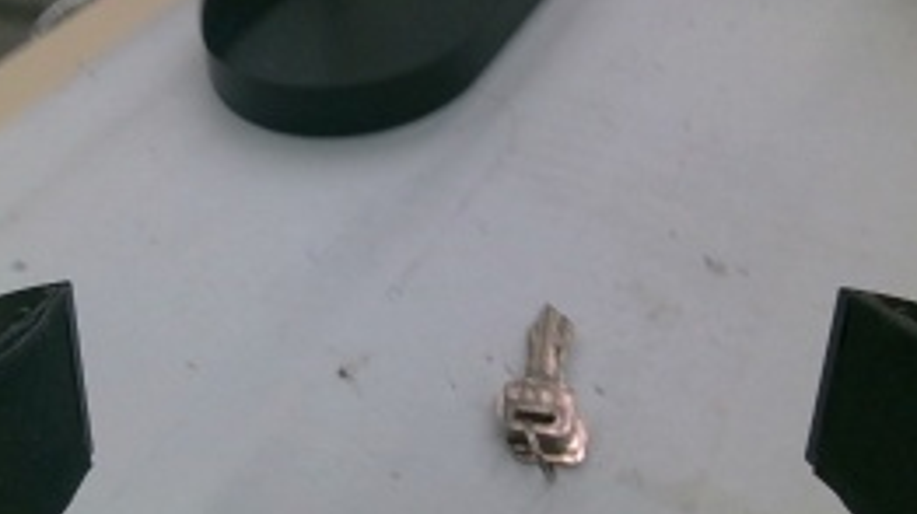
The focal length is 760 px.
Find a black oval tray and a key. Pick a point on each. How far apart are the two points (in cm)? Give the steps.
Black oval tray: at (362, 12), depth: about 42.6 cm
Key: at (544, 424), depth: about 24.5 cm
Difference in the image plane: about 20.5 cm
Depth difference = 42.6 - 24.5 = 18.1 cm
Total distance = sqrt(difference in the image plane^2 + depth difference^2) = sqrt(20.5^2 + 18.1^2) = 27.3 cm
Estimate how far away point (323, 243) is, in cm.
31.6
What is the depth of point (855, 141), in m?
0.325
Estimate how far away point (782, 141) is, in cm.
32.9
